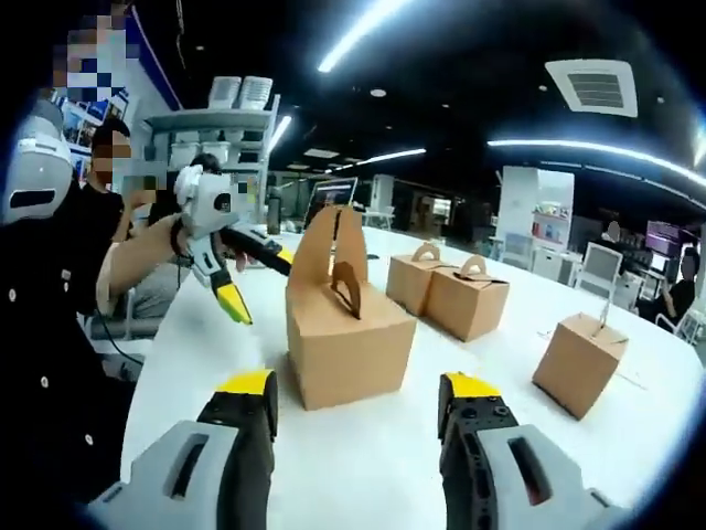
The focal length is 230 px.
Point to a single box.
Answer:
(579, 364)

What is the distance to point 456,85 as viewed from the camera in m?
2.118

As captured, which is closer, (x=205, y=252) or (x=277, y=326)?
(x=205, y=252)

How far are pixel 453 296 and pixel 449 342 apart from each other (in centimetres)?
6.8

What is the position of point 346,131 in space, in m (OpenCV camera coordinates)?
(-0.231, -2.882, 4.394)

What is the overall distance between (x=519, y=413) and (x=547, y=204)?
4028mm

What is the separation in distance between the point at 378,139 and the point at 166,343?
5352 mm

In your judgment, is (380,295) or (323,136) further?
(323,136)

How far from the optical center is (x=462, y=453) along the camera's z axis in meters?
0.050

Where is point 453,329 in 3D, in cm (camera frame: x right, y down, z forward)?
(14.5, 9.5, 32.2)

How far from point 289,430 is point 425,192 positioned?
5.947 m

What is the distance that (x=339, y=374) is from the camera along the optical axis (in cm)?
16.9

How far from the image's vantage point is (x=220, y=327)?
278mm

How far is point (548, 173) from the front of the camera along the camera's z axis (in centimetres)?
268.2

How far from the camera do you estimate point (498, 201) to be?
475.1 centimetres

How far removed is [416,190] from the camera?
217.84 inches

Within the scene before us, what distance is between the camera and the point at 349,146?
5.178 metres
